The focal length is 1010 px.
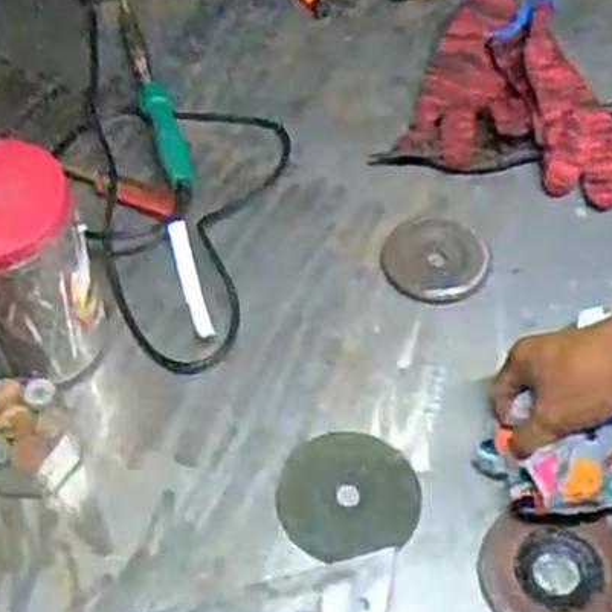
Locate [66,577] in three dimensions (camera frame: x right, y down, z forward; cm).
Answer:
(-16.1, 18.2, 67.3)

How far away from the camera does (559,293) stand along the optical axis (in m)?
0.819

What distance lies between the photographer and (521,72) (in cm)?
88.6

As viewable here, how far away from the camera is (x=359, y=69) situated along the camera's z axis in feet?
3.121

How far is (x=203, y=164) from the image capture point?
0.894m

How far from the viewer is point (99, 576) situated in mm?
675

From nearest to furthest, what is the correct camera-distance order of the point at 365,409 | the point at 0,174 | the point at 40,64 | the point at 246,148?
the point at 0,174, the point at 365,409, the point at 246,148, the point at 40,64

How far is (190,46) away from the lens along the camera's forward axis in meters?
0.979

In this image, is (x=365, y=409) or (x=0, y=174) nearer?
(x=0, y=174)

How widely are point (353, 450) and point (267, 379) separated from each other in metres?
0.085

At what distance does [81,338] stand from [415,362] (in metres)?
0.253

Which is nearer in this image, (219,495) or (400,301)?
(219,495)

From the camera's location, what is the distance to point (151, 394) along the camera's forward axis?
75.5 cm

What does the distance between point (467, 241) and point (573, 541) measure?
0.260 meters

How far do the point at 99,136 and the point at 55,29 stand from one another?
14.3 centimetres

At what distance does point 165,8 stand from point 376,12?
211 mm

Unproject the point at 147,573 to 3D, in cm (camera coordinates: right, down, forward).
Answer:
(-10.7, 18.0, 67.8)

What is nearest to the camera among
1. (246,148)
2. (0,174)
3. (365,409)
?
(0,174)

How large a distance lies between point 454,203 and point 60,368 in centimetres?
35.4

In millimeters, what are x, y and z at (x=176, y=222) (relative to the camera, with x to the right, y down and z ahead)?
(-107, -69, 830)

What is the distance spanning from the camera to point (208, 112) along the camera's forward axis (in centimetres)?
93.1

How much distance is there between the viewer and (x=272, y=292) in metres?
0.807
